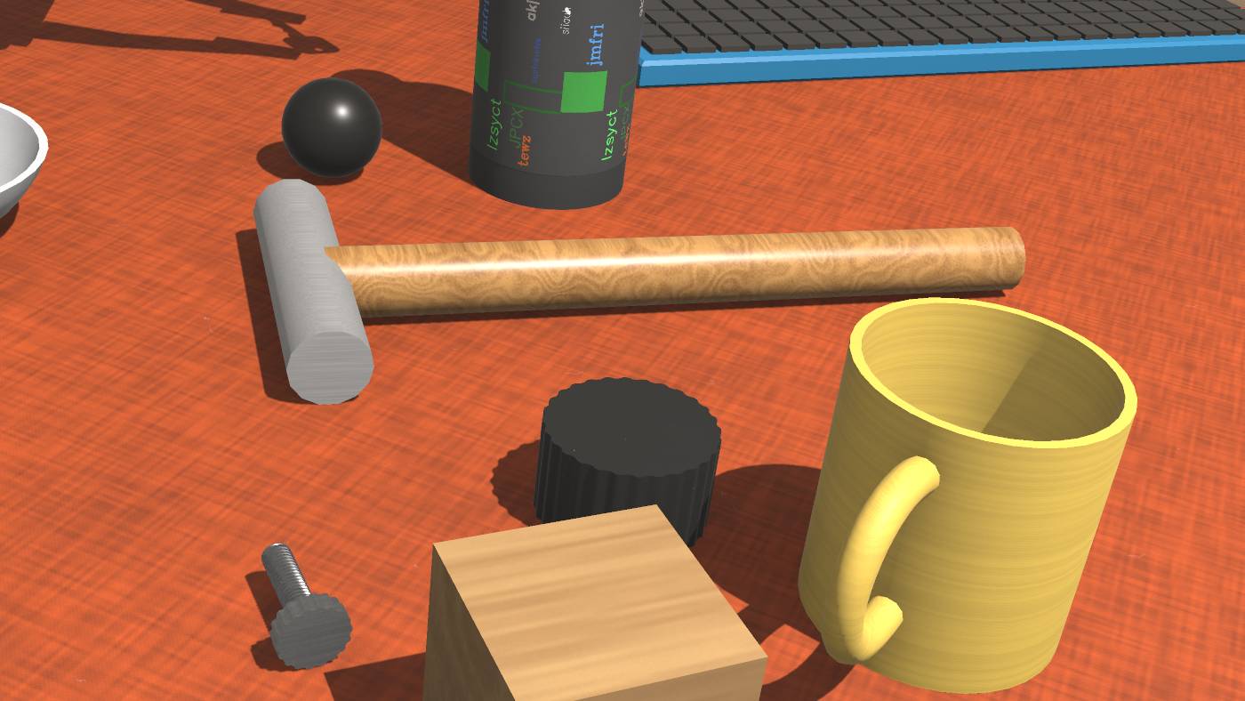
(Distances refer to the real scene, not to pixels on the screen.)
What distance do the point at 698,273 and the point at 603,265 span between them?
0.117 ft

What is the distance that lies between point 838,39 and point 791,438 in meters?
0.363

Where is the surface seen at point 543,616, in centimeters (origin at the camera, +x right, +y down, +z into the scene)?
(-1.7, 5.6, 32.5)

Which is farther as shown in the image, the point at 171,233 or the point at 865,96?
the point at 865,96

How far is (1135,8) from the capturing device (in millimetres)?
918

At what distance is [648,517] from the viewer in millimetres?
359

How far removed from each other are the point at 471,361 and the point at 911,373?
156mm

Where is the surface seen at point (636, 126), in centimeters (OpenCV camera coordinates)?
(0.6, -10.3, 71.2)

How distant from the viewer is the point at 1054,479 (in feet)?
1.210

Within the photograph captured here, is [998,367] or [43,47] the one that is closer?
[998,367]

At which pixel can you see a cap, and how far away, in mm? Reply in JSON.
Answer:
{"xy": [627, 454], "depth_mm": 426}

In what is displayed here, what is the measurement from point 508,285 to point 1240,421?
26.0 cm

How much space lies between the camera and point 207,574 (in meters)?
0.408

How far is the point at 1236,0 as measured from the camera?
4181mm

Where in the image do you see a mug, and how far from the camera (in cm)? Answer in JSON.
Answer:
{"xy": [968, 491], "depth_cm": 37.1}

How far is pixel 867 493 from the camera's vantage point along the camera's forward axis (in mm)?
388

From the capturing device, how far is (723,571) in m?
0.434

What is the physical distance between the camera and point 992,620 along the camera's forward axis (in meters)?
0.390
